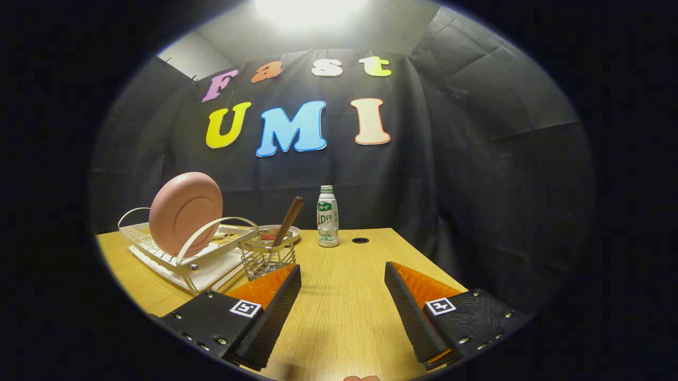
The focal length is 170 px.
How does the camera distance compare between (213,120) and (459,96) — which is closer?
(459,96)

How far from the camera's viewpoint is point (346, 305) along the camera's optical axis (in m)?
0.19

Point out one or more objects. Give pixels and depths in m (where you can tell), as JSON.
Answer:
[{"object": "white wire dish rack", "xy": [157, 252]}, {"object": "pink plate", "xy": [185, 211]}, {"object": "spoon", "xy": [288, 221], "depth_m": 0.247}, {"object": "wooden table", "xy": [345, 296], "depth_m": 0.210}, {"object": "small wire basket", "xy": [267, 256]}, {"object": "green label", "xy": [328, 217], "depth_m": 0.476}]

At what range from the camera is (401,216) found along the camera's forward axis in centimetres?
74.1

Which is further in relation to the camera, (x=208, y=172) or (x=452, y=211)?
(x=208, y=172)

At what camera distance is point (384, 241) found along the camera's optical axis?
0.50m

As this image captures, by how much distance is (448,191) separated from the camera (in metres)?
0.62

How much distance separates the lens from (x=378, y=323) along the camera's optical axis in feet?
0.47

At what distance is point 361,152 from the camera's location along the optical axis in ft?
2.45

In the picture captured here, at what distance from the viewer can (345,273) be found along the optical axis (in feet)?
0.95

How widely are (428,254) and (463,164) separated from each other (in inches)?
18.89

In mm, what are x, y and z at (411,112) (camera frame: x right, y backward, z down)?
(340, -726, -486)

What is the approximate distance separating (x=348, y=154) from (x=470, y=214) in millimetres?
573

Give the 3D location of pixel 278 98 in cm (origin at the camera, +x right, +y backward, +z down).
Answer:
(-35.7, -75.6, -62.6)

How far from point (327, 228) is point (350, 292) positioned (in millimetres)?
269

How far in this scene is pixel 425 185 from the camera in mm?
725

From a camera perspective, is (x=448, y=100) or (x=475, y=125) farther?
(x=448, y=100)

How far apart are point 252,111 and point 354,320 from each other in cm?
106.7
